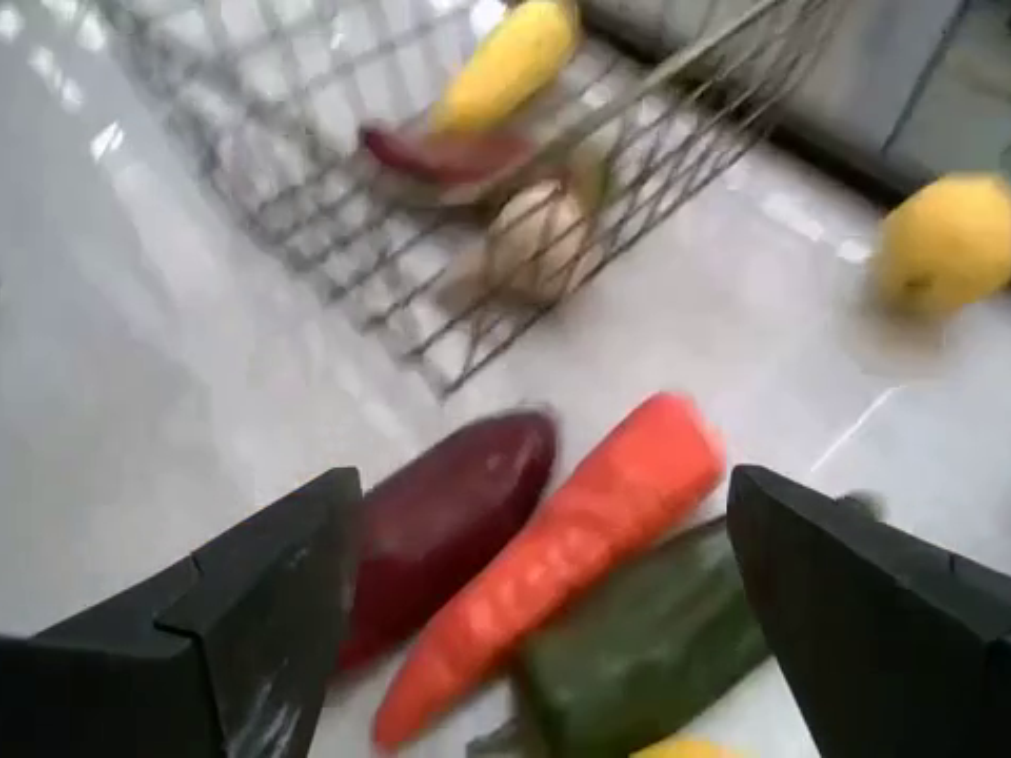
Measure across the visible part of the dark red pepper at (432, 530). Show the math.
True size ≈ 4.2 cm
Endpoints: (385, 480), (473, 573)
Size in pixels = √((473 - 385)² + (573 - 480)²) = 128 px
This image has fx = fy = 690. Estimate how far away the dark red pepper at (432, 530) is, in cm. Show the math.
Depth = focal length × true size / size in pixels = 690 × 4.2 / 128 = 22.6 cm
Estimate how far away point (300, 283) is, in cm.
33.6
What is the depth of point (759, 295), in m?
0.32
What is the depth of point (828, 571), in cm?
8.1
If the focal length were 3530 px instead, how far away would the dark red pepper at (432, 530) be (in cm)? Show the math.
Depth = focal length × true size / size in pixels = 3530 × 4.2 / 128 = 115.8 cm
